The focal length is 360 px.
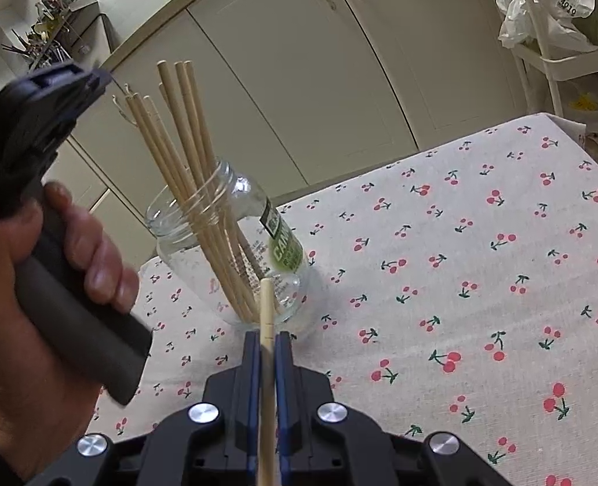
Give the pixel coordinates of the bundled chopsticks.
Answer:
(179, 140)

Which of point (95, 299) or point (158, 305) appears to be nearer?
point (95, 299)

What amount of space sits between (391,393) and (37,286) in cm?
18.5

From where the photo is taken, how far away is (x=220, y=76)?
92.4 centimetres

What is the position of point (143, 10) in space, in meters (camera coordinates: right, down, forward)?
(-0.675, -1.069, 1.255)

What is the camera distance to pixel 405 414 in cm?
16.4

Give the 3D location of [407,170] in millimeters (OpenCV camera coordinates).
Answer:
(99, -66, 309)

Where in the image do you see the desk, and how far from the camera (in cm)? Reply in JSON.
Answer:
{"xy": [525, 308], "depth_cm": 16.7}

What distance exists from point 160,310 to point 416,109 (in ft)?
2.700

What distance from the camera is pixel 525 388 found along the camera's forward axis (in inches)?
5.40

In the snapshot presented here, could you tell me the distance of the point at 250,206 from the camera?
21.8 centimetres

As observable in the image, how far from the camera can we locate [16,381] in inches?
4.53

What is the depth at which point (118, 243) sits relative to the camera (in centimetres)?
131.3

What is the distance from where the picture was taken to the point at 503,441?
0.126 m

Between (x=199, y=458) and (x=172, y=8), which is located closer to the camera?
(x=199, y=458)

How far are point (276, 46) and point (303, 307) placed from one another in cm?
80.2

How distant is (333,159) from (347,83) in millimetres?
256

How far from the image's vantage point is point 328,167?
1.092 meters

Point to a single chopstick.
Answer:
[265,419]

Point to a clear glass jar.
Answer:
(230, 239)

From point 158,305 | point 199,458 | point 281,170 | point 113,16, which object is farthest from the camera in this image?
point 113,16
